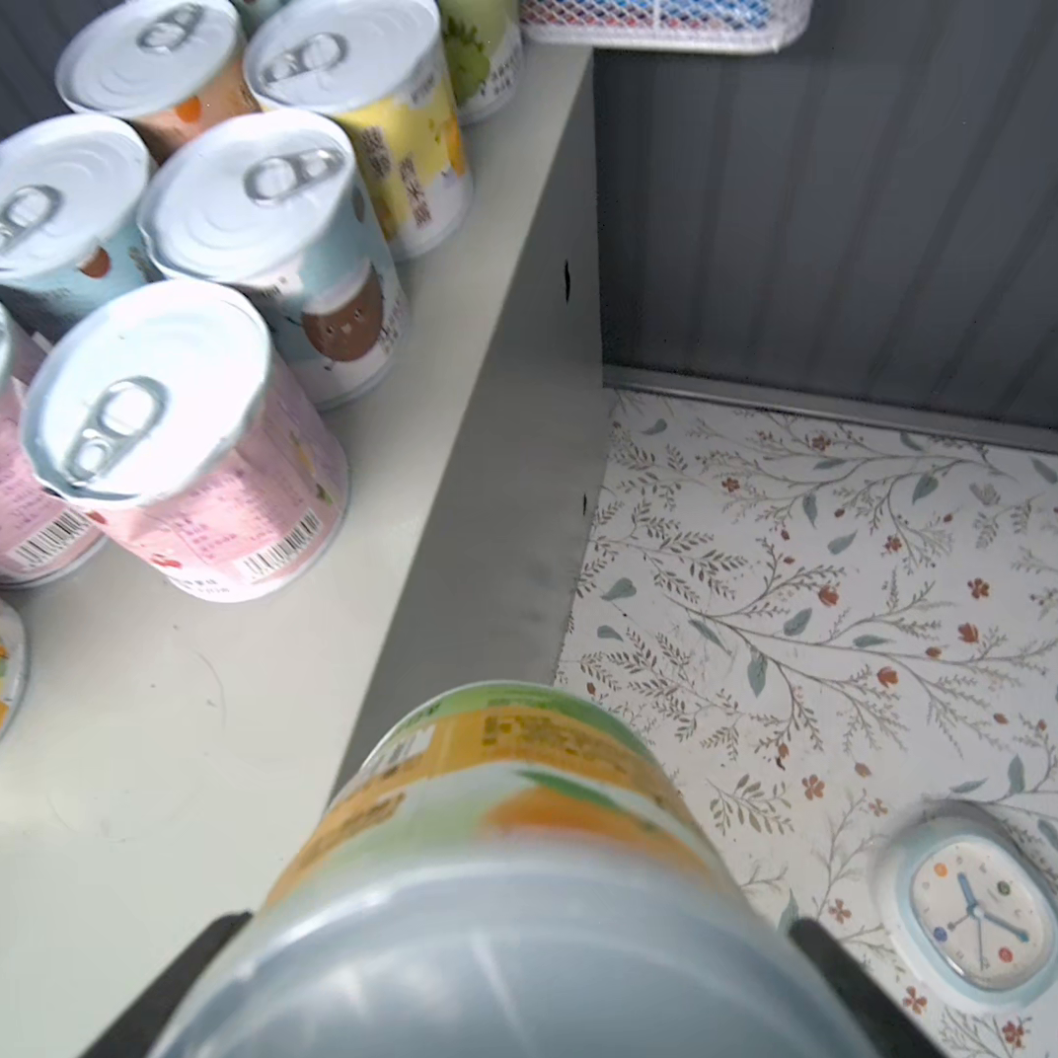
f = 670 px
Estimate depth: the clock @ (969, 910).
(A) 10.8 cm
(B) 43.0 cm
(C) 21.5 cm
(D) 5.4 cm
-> B
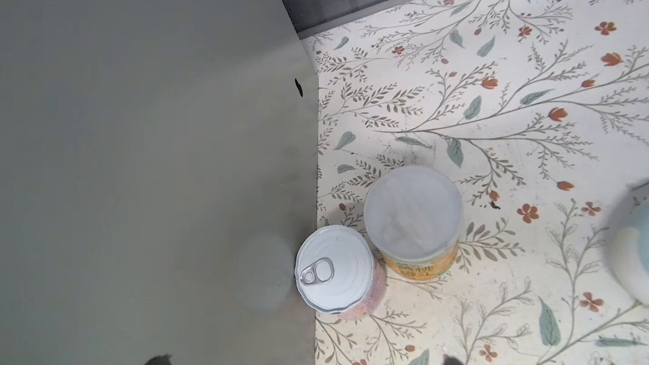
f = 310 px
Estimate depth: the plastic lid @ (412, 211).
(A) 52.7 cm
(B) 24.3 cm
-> B
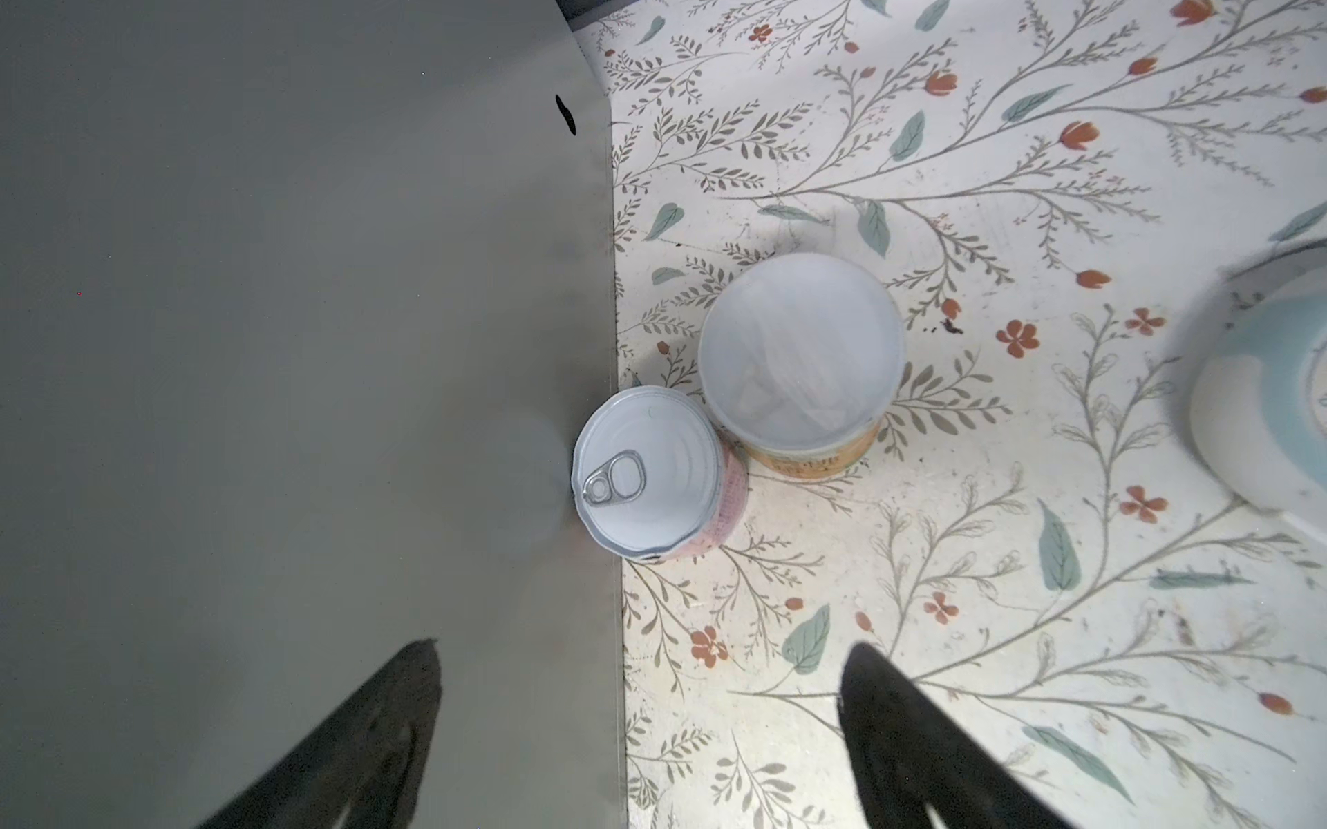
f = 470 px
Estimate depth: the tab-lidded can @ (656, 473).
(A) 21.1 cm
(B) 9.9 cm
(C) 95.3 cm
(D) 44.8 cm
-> A
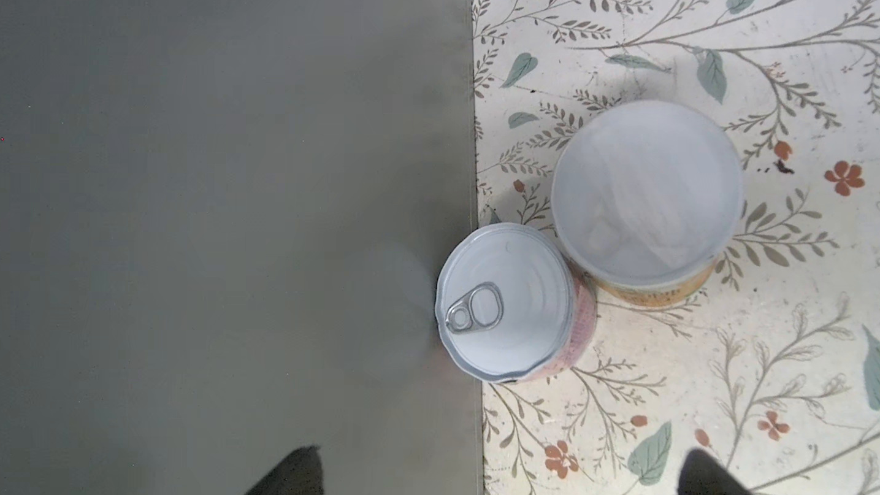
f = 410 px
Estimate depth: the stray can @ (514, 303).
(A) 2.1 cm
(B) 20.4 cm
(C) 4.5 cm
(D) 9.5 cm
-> B
